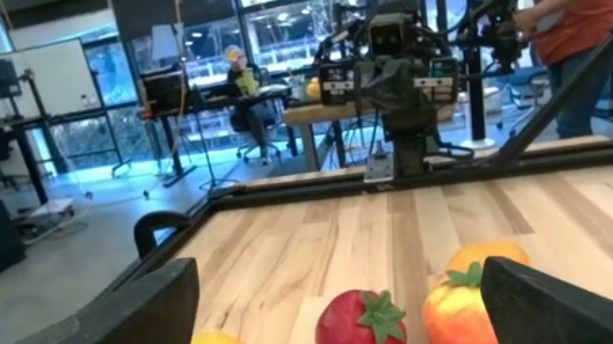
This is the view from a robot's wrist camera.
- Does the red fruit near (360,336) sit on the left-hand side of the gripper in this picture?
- No
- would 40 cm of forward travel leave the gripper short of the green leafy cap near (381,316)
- No
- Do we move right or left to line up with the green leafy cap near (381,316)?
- Right
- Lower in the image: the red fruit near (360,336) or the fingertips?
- The red fruit near (360,336)
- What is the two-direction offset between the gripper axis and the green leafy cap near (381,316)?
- 49 mm right, then 133 mm down
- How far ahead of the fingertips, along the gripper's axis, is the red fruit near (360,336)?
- 164 mm
